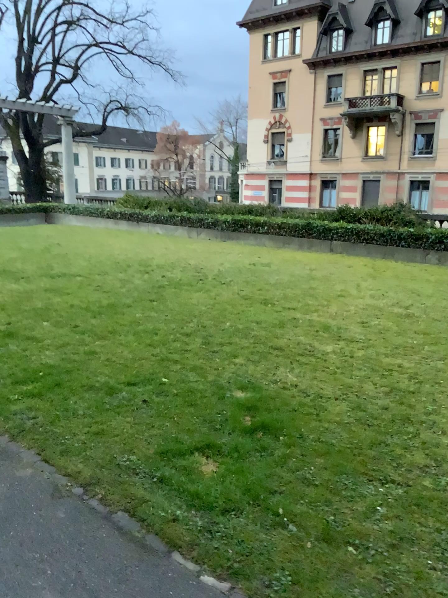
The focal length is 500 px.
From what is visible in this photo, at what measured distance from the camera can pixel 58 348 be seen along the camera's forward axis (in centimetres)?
453

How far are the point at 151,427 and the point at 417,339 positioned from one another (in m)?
2.95

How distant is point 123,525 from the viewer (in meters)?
2.23

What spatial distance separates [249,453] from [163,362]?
1608 millimetres

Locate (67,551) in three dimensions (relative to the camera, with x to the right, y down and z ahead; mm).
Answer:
(-648, 1078, 2070)

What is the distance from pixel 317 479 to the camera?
101 inches

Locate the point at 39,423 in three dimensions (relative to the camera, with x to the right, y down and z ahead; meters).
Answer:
(-1.18, 0.84, 3.19)

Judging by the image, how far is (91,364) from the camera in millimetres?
4160

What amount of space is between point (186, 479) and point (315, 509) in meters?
0.66

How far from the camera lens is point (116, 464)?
2.70 m

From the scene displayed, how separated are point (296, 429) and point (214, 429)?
505 millimetres

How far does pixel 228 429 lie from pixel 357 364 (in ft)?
5.11

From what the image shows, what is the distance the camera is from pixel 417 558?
2.00 meters

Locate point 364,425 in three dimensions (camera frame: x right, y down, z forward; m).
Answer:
(0.89, 0.83, 3.13)

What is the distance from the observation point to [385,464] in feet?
8.84

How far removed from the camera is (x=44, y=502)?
2.40 meters

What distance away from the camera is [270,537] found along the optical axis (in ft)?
7.03
